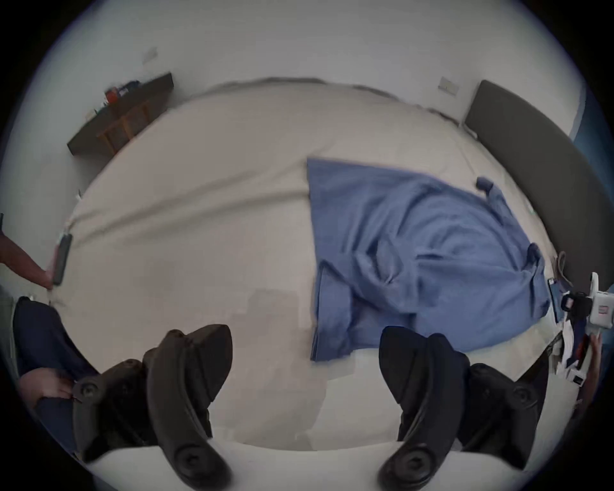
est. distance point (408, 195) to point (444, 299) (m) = 0.183
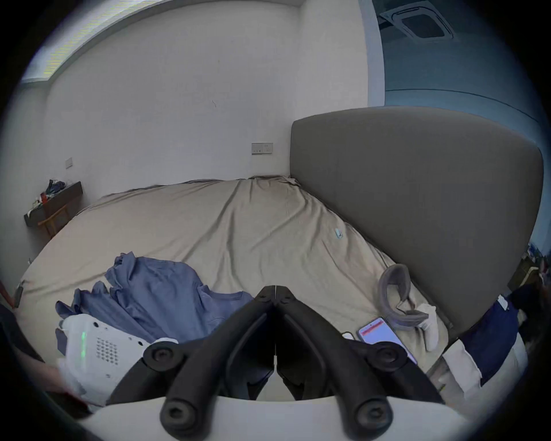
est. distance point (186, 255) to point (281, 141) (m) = 1.181
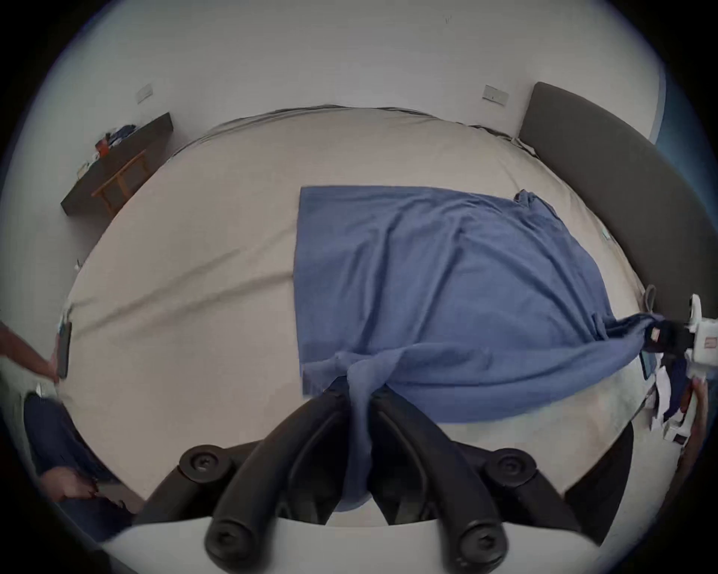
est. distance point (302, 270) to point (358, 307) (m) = 0.090
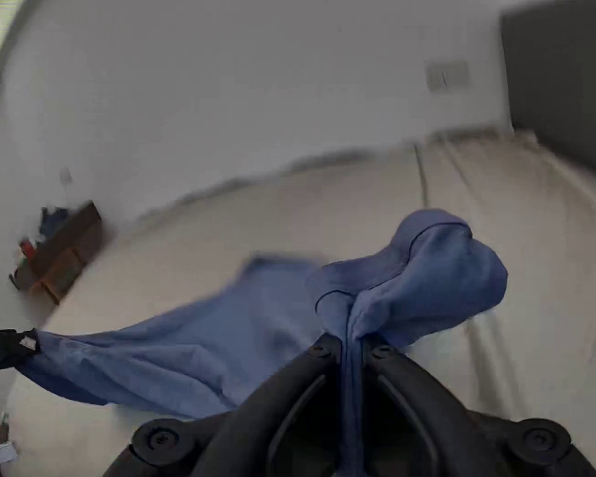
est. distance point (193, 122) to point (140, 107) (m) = 0.305
